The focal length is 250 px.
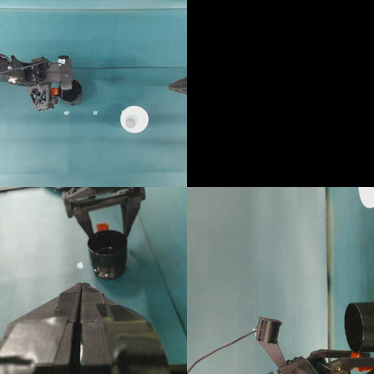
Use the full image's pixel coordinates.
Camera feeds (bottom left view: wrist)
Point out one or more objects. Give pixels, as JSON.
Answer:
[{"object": "holder", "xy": [108, 253]}]

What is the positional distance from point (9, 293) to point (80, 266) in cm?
14.9

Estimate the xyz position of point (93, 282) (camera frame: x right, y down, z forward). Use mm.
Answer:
(0, 3, 470)

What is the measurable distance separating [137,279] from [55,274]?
0.533 ft

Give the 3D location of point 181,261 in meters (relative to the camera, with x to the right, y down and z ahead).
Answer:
(0.175, -0.038, 0.487)

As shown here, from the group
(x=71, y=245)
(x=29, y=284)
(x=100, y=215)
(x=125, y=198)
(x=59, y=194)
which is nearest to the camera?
(x=125, y=198)

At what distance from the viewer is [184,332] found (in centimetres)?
37.6

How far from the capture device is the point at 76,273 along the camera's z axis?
49.2 cm

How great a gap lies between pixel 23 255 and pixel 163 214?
35.3 cm

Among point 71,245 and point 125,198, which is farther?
point 71,245

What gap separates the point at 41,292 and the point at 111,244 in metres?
0.165

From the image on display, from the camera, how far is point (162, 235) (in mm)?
549

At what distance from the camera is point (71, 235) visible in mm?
581

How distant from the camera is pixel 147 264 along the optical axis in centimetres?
49.0

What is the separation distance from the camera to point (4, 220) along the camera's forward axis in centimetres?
66.0

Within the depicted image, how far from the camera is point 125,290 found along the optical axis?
1.468 ft

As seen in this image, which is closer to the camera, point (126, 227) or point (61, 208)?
point (126, 227)

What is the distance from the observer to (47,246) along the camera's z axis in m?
0.563
